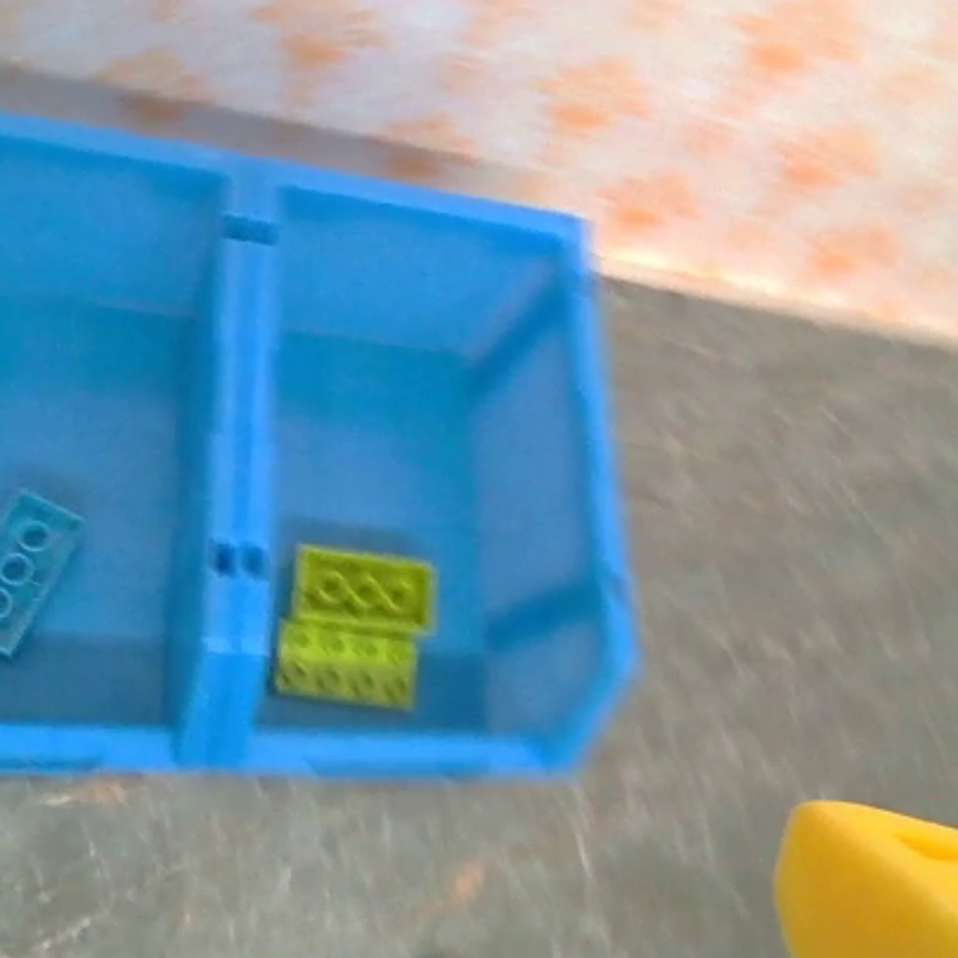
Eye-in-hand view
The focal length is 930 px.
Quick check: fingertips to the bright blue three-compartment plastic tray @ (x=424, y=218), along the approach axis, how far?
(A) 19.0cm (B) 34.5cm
B
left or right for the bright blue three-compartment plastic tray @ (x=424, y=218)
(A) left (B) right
B
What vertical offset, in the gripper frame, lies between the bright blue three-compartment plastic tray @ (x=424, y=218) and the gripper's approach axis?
Up by 0.6cm.
